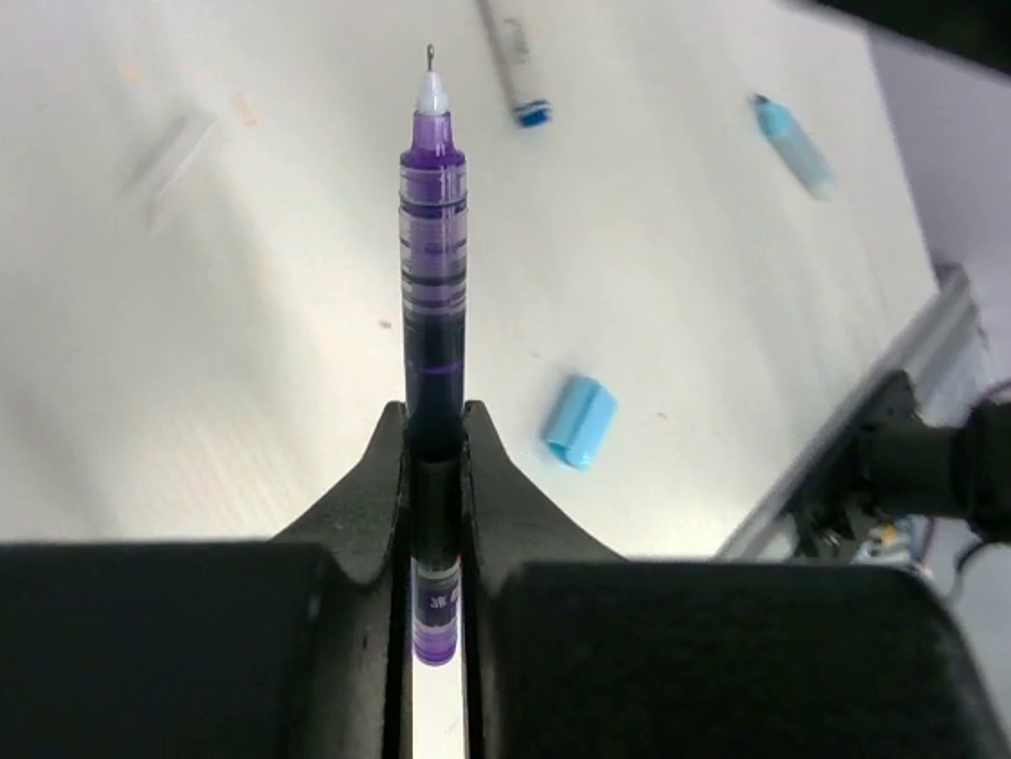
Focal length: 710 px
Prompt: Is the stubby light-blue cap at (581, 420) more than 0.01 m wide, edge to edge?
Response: Yep

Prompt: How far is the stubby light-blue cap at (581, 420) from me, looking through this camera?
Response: Maybe 32.6 cm.

